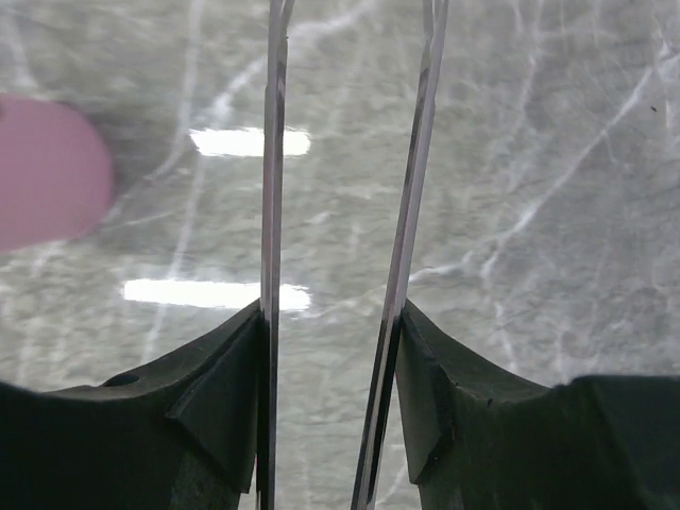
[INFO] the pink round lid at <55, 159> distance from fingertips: 9 inches
